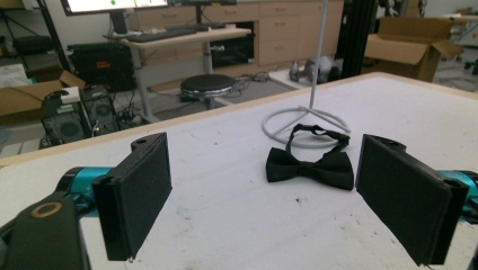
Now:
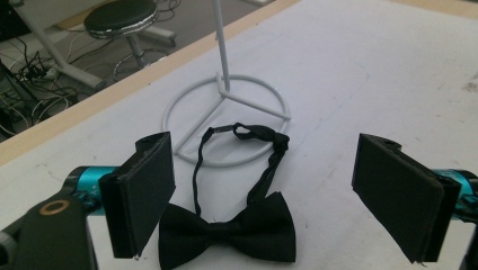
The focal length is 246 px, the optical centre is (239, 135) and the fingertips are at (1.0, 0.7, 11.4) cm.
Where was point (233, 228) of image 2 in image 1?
[315, 165]
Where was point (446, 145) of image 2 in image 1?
[466, 160]
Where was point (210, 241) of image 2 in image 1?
[299, 169]
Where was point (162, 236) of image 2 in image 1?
[269, 163]
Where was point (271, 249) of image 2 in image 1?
[338, 179]
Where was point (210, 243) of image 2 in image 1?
[298, 172]
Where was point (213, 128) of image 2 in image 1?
[301, 125]
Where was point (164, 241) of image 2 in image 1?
[269, 166]
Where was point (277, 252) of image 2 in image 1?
[342, 182]
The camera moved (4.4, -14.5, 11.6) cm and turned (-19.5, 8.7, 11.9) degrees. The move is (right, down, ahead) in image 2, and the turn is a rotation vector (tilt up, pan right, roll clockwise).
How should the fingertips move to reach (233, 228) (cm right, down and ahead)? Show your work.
In image 1: (315, 165)
Lens distortion: small
Without the rotation = (315, 165) rotated by (19.5, -8.7, -11.9) degrees = (273, 69)
Shift in y = 69 - 228 = -159 px
Pixels from centre = 69 - 135 = -66 px
Depth = (focal length × move down - pixels from centre × move ahead) / shift = (246 × (-14.5) - (-66) × 11.6) / (-159) = (-3567 - (-765.6)) / (-159) = -2801.4 / (-159) = 17.6 cm
Right of the camera = (x - centre x) × depth / focal length = (233 - 239) × 17.6 / 246 = -0.4 cm
Down from the camera = (y - centre y) × depth / focal length = (228 - 135) × 17.6 / 246 = 6.7 cm
From the fingertips = (right, down, depth) - fingertips = (-0.4, 6.7, 17.6) - (1.0, 0.7, 11.4) = (-1.4, 6.0, 6.2) cm
Between the fingers? no
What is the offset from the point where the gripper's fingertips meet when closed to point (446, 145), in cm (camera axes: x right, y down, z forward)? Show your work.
In image 1: (466, 160)
Lens distortion: small
Without the rotation = (466, 160) rotated by (19.5, -8.7, -11.9) degrees = (406, 36)
Shift in y = 36 - 145 = -109 px
Pixels from centre = 36 - 135 = -99 px
Depth = (focal length × move down - pixels from centre × move ahead) / shift = (246 × (-14.5) - (-99) × 11.6) / (-109) = (-3567 - (-1148.4)) / (-109) = -2418.6 / (-109) = 22.2 cm
Right of the camera ≈ 19.0 cm
Down from the camera ≈ 1.0 cm
From the fingertips = (right, down, depth) - fingertips = (19.0, 1.0, 22.2) - (1.0, 0.7, 11.4) = (18.0, 0.3, 10.8) cm
Between the fingers? no
